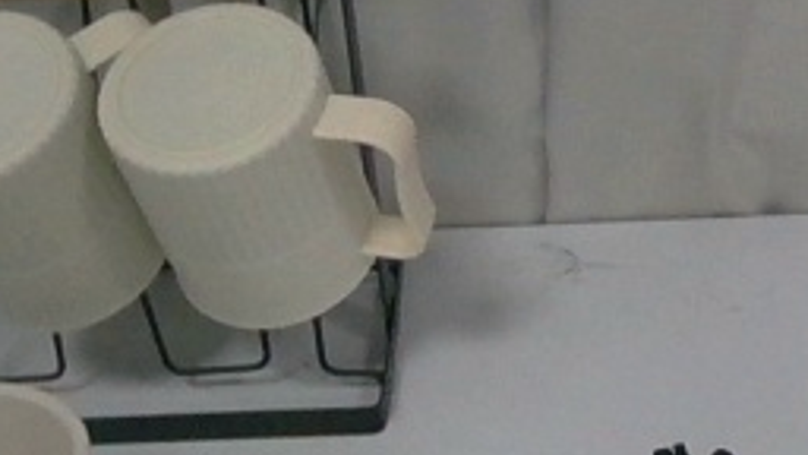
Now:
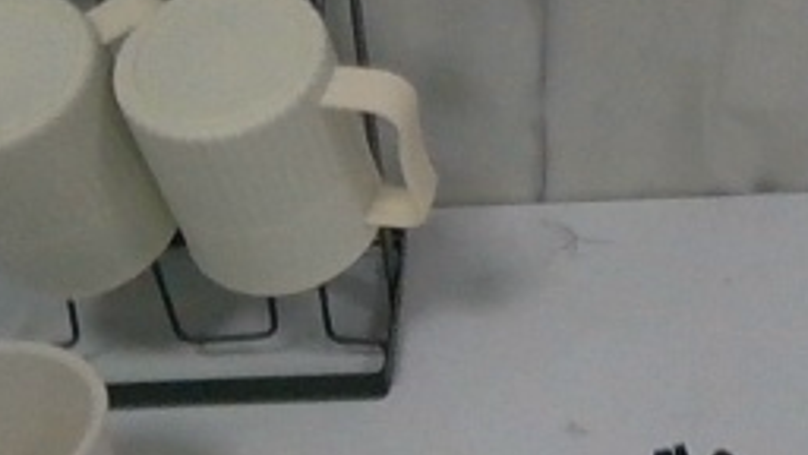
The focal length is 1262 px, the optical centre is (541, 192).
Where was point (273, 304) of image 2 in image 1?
[265, 337]
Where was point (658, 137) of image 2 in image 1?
[663, 158]
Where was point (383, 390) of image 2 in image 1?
[379, 425]
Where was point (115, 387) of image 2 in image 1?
[100, 423]
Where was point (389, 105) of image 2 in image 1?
[386, 136]
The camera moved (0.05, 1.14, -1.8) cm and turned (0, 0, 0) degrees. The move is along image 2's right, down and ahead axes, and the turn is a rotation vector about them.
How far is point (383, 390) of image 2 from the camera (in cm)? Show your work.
Same point in image 1: (379, 425)
Lens distortion: small
With the camera's turn undone = (379, 425) rotated by (0, 0, 0) degrees = (379, 425)
Shift in y = 425 - 390 = 35 px
Pixels from centre = 425 - 192 = 233 px
Depth = (focal length · move down - pixels from centre · move ahead) / shift = (1262 · 1.14 - 233 · (-1.8)) / 35 = (1438.68 - (-419.4)) / 35 = 1858.08 / 35 = 53.1 cm
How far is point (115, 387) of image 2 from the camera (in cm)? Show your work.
Same point in image 1: (100, 423)
Lens distortion: small
With the camera's turn undone = (100, 423) rotated by (0, 0, 0) degrees = (100, 423)
Shift in y = 423 - 387 = 36 px
Pixels from centre = 423 - 192 = 231 px
Depth = (focal length · move down - pixels from centre · move ahead) / shift = (1262 · 1.14 - 231 · (-1.8)) / 36 = (1438.68 - (-415.8)) / 36 = 1854.48 / 36 = 51.5 cm
